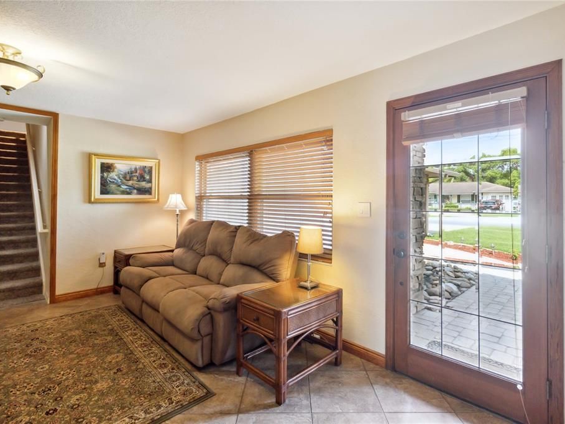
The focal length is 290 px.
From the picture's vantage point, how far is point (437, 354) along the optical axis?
2068 mm

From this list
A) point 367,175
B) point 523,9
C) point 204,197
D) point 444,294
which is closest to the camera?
point 523,9

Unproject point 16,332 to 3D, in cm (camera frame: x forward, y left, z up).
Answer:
(302, 266, -121)

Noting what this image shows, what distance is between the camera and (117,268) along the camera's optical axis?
4238mm

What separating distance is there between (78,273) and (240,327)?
3.05 meters

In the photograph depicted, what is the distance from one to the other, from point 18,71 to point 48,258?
9.00 ft

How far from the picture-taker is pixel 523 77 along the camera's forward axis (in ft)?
5.57

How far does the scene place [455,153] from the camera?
1.99 m

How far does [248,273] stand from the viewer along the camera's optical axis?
2.87 meters

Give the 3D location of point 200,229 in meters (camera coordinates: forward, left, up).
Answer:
(3.82, 1.06, -0.22)

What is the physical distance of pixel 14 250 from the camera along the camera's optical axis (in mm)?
4655

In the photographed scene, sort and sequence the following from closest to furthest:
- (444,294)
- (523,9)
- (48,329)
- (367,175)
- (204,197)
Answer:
(523,9) → (444,294) → (367,175) → (48,329) → (204,197)

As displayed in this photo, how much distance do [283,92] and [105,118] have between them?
2695 mm

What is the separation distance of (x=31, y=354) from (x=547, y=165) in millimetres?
4113

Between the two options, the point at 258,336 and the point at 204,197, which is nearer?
the point at 258,336

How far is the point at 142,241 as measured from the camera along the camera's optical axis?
4625 millimetres

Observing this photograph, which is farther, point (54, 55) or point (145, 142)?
point (145, 142)

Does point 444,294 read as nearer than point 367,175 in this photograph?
Yes

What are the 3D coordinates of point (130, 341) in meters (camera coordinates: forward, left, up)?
(2.82, 1.44, -1.23)

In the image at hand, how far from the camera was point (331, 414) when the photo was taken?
1829mm

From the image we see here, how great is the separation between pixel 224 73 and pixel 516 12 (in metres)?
2.09

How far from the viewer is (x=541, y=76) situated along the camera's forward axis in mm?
1641

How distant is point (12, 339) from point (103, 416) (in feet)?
5.85
